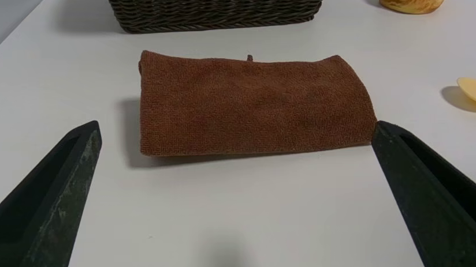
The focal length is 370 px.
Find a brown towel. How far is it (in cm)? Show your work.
Position in the image: (222, 106)
Edges: (140, 103), (369, 100)
Apparent span = sqrt((369 - 140)^2 + (103 - 100)^2) = 229 px
Physical span ≈ 16.2 cm
Distance = focal length * physical span / apparent span = 370 * 16.2 / 229 = 26.2 cm
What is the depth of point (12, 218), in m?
0.079
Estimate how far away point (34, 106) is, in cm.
33.2
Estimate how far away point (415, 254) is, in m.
0.205
